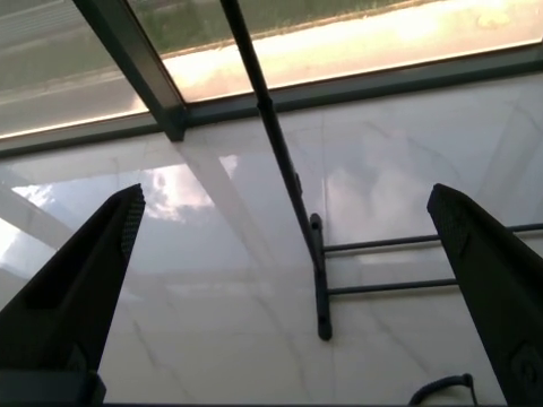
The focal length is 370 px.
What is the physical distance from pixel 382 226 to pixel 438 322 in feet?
1.055

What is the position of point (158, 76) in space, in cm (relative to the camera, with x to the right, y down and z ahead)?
(-43.3, -48.7, 139.5)

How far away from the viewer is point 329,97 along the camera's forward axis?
4.774 ft

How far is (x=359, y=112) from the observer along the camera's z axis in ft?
4.695

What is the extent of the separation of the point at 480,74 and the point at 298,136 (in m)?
0.682

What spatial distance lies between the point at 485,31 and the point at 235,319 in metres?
1.282

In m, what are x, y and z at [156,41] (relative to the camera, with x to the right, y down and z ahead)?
(-0.431, -0.608, 1.361)

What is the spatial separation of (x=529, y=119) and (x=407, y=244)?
60.9 cm

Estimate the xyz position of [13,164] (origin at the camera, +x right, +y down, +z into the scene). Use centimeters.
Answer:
(-125.3, -18.9, 171.9)

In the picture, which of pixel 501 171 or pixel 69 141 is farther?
pixel 69 141

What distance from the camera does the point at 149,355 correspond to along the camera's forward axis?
108.8cm

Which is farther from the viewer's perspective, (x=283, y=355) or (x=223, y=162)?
(x=223, y=162)

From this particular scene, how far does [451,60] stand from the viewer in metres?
1.380

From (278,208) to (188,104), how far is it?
66.3 centimetres

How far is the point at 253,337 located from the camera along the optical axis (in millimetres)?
1076

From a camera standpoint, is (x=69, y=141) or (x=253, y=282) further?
(x=69, y=141)

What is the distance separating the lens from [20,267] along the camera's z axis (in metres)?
1.359

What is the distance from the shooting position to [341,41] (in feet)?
4.428

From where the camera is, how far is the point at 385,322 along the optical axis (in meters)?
1.072

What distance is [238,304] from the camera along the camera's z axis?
3.716ft

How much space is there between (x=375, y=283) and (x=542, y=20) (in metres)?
1.045
